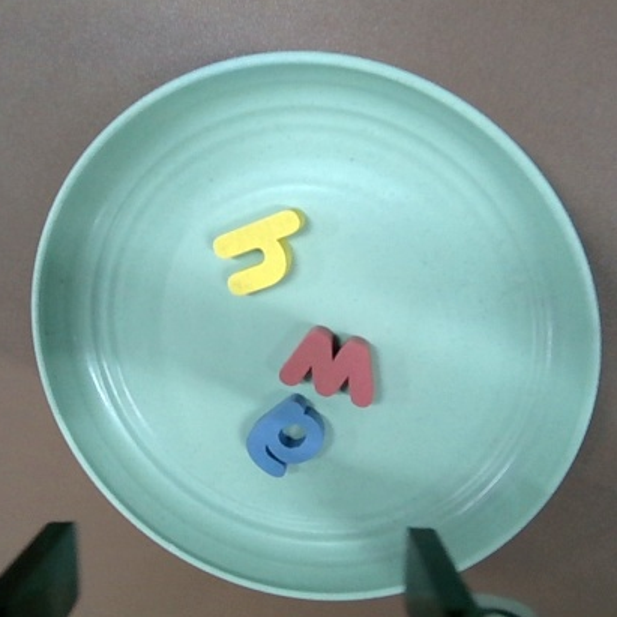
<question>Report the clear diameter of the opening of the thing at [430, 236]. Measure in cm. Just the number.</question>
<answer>19.2</answer>
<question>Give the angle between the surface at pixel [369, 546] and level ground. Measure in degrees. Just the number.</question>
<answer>43</answer>
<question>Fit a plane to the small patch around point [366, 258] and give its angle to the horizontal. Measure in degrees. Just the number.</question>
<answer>1</answer>
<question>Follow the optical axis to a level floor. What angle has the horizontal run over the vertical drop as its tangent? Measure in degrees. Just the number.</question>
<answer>18</answer>
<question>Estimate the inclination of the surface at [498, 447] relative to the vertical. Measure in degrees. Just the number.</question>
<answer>55</answer>
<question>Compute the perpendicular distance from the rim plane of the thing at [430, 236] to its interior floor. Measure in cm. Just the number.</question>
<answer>2.4</answer>
